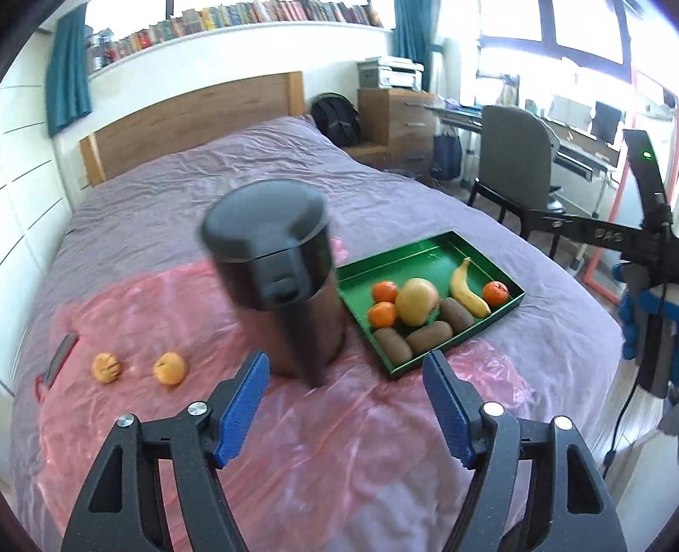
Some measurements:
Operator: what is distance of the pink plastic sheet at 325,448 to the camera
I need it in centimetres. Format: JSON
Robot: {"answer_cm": 26}
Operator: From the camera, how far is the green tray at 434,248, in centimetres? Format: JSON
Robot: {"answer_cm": 55}
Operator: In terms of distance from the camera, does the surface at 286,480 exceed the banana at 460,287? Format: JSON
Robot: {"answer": false}
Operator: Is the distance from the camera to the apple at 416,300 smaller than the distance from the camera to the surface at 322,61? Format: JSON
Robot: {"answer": true}
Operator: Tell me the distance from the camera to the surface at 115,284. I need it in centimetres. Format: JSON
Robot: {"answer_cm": 48}
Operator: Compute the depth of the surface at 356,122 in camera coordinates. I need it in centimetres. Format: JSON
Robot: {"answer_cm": 166}
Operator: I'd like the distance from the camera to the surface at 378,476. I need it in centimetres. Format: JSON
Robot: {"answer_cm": 23}
